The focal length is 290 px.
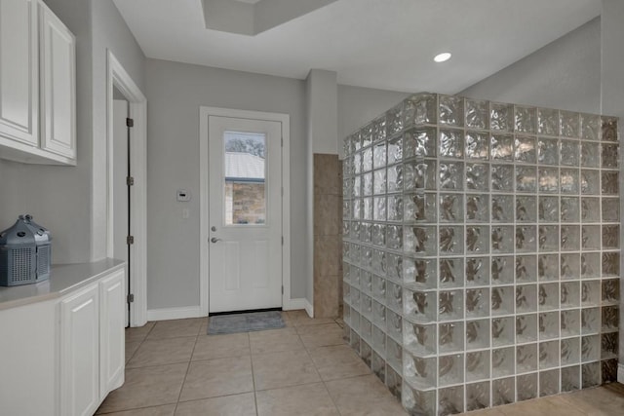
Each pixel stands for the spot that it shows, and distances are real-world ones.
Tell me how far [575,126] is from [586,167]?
29 centimetres

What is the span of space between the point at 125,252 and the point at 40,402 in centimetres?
185

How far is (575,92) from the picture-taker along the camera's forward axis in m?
2.61

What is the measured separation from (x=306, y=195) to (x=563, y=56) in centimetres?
279

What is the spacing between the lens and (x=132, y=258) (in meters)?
2.92

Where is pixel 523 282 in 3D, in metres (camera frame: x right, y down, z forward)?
(1.31, 0.46, 1.82)

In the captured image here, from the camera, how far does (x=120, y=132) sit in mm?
2861

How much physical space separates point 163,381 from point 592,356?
9.63 ft

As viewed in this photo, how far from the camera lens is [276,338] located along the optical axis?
2703 mm

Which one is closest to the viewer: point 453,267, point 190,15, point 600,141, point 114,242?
point 453,267

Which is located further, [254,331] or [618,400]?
[254,331]

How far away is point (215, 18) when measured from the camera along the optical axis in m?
2.55

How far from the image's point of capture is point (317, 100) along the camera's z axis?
3.26 metres

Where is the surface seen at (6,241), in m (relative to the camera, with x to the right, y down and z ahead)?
(-1.40, 0.15, 1.35)

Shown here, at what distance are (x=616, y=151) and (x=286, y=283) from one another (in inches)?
121

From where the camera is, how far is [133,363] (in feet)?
7.41

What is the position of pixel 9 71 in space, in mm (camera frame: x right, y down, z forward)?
(-1376, -620, 1337)

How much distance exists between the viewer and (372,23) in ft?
8.11

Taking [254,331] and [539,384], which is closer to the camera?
[539,384]

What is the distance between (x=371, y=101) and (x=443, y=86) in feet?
3.02

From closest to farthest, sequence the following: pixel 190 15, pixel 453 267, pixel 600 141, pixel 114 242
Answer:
pixel 453 267
pixel 600 141
pixel 190 15
pixel 114 242

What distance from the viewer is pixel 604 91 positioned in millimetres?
2158
